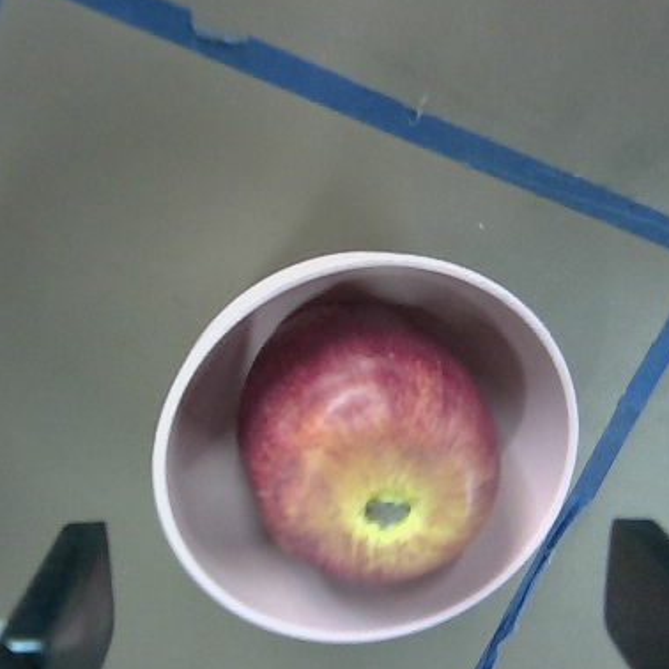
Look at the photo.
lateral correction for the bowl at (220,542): left
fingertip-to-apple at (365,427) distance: 0.05 m
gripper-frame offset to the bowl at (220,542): 0.04 m to the left; 0.04 m down; 0.08 m forward
